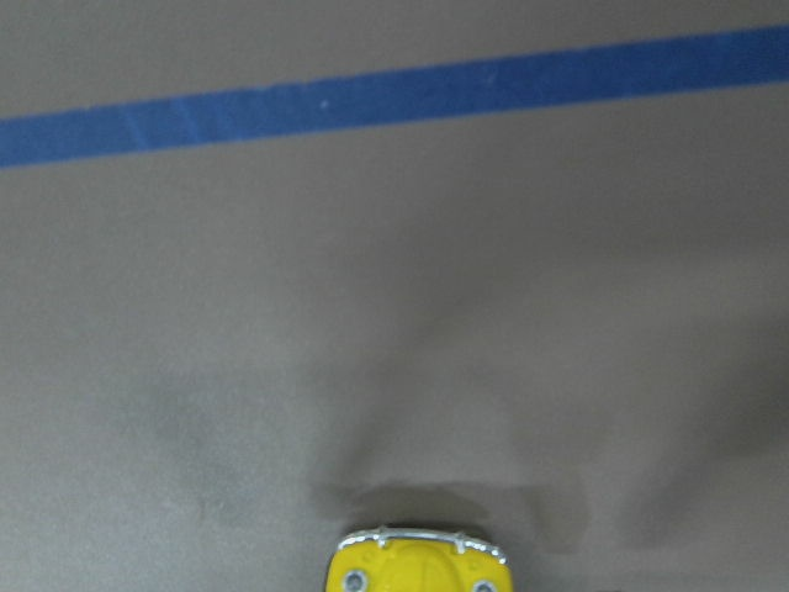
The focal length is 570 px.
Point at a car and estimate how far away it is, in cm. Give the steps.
Position in the image: (379, 560)
Opposite edges: (332, 559), (506, 559)
Size in the image = 506 − 332 = 174 px
True size ≈ 4.5 cm
Depth = focal length × true size / size in the image = 570 × 4.5 / 174 = 14.7 cm
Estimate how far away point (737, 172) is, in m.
0.117
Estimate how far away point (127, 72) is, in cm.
11.6
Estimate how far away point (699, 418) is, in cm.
13.9
